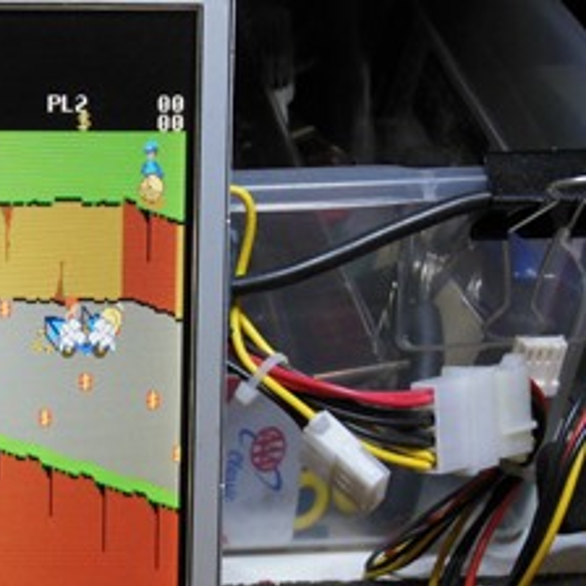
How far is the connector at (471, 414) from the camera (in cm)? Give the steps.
Edge pixels: (455, 366), (474, 475)
Real size ~ 2.6 cm
Size in pixels = sqrt((474 - 455)**2 + (475 - 366)**2) = 111 px
Focal length ~ 2230 px
Depth = focal length * real size / size in pixels = 2230 * 2.6 / 111 = 52.2 cm
